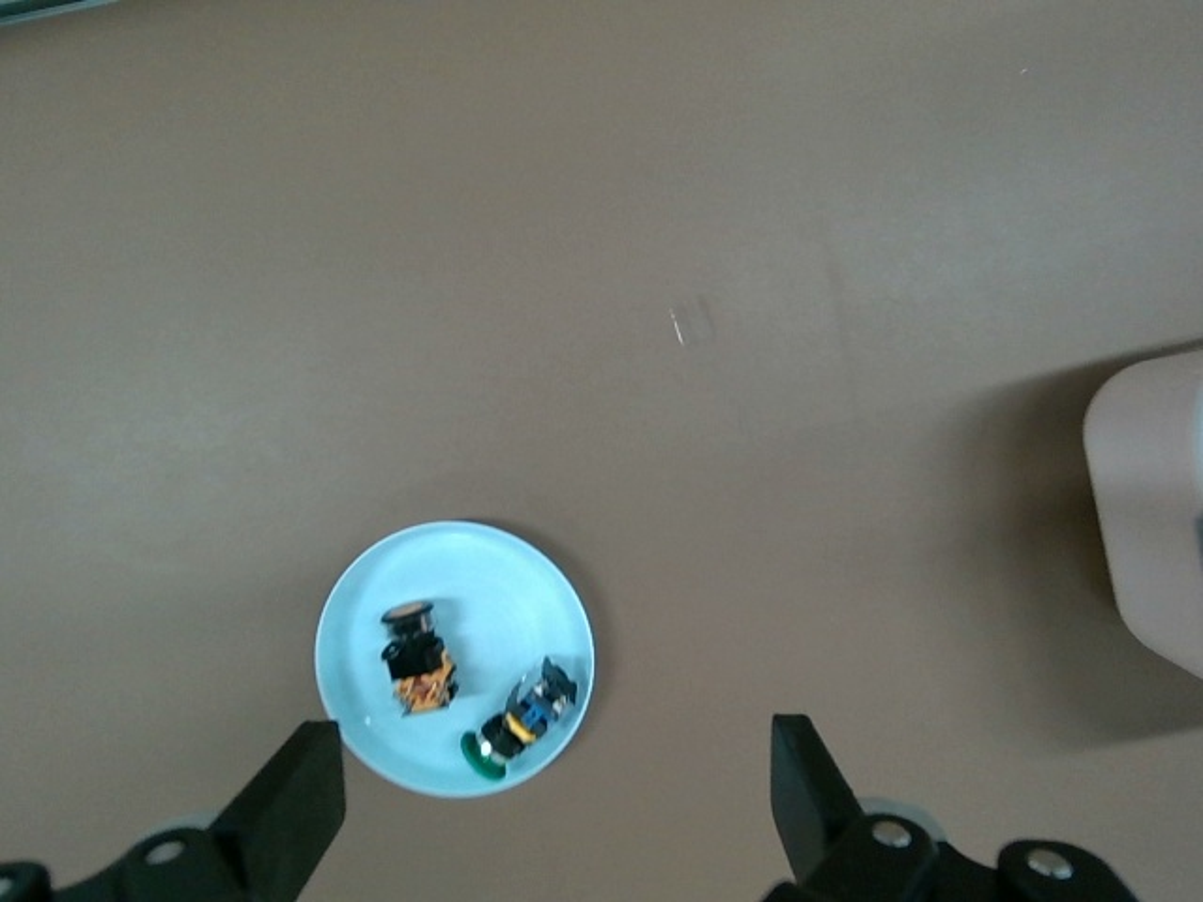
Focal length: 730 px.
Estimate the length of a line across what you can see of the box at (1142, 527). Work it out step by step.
Physical size ≈ 17.7 cm
Edges: (1142, 361), (1142, 643)
Size in pixels = 643 - 361 = 282 px
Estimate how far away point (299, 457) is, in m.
0.488
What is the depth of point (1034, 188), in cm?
46.6
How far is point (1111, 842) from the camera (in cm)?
49.2
